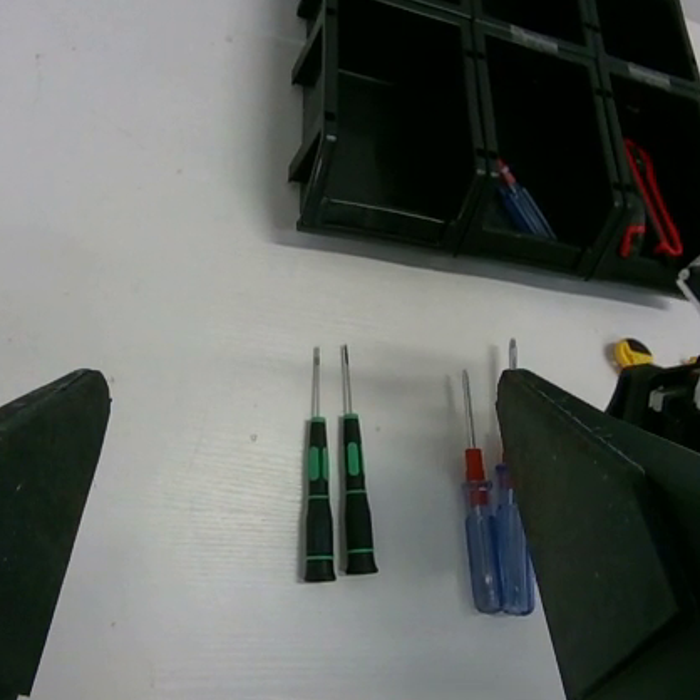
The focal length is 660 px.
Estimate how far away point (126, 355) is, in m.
0.39
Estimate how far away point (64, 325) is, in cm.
38.3
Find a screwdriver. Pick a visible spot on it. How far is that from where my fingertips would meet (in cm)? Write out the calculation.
Where the fingertips would meet: pixel (299, 383), depth ≈ 14.9 cm
Screwdriver: pixel (319, 513), depth ≈ 38.8 cm
Forward = object depth − fingertip depth = 38.8 − 14.9 = 23.9 cm
Right of the fingertips ≈ 0.2 cm
Down from the fingertips ≈ 10.3 cm
Straight-line distance = √(forward² + right² + down²) = √(23.9² + 0.2² + 10.3²) = 26.0 cm
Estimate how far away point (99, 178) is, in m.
0.42
